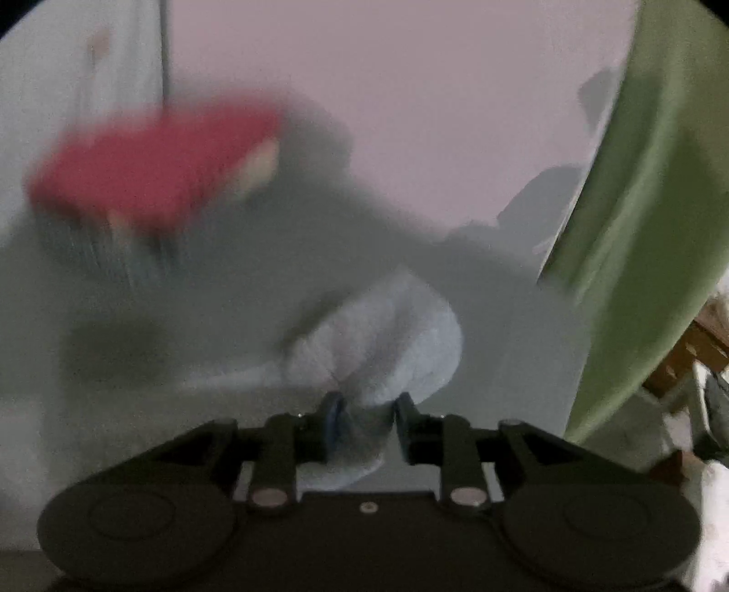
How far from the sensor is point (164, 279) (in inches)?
8.66

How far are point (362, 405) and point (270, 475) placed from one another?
66 millimetres

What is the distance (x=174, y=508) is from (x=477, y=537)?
2.04 inches

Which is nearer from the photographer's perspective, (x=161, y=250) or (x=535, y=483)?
(x=535, y=483)

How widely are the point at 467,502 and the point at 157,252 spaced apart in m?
0.25

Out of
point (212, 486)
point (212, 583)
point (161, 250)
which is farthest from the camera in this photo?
point (161, 250)

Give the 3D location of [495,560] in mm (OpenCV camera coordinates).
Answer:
(18, 36, 38)

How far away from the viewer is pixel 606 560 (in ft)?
0.10

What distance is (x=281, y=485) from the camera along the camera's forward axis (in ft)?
0.19

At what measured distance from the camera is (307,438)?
0.09 m

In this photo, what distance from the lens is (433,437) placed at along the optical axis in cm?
9.0

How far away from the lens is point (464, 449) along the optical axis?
7.4cm

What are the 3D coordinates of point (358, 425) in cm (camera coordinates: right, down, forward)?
(-0.5, 4.2, 12.3)

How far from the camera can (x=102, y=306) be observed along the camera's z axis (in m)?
0.19

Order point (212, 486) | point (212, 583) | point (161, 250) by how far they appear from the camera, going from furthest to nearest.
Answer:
point (161, 250)
point (212, 486)
point (212, 583)

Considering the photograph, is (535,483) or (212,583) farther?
(535,483)

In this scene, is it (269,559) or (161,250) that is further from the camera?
(161,250)

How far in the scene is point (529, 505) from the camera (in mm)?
49

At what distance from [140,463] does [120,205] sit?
0.20m

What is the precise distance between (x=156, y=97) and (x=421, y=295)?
1.651ft

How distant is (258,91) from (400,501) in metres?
0.41

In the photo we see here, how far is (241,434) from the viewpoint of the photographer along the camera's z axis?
0.08m

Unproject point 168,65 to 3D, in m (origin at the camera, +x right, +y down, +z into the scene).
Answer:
(-0.289, -0.353, 0.311)
